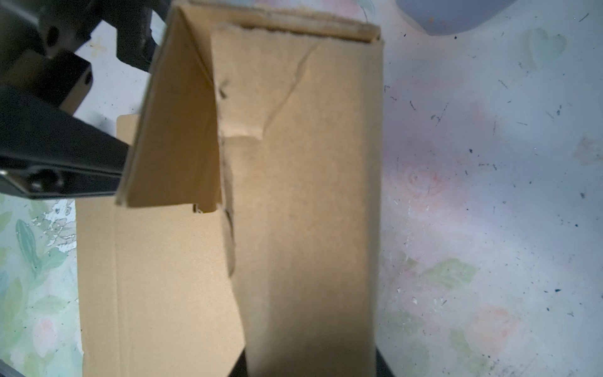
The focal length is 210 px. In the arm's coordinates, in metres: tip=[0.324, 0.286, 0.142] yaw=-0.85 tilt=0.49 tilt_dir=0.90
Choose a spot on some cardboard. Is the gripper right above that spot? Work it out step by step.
Cardboard: pixel (258, 140)
Where the gripper would land: (317, 249)
Gap right in the image: about -0.008 m
Gap up in the image: about 0.063 m
Image right, in the arm's axes = (cos(yaw), sin(yaw)) = (cos(-0.85), sin(-0.85)) = (0.660, -0.751)
Image up, in the arm's axes = (-sin(yaw), cos(yaw)) = (0.751, 0.660)
Move = gap right * image right + gap up * image up = -0.008 * (0.660, -0.751) + 0.063 * (0.751, 0.660) = (0.042, 0.048) m
New position = tip + move = (0.324, 0.286) + (0.042, 0.048) = (0.366, 0.334) m
Distance to move = sqrt(0.042^2 + 0.048^2) = 0.064 m
Lined up (within 0.02 m)? 0.064 >= 0.02, so no
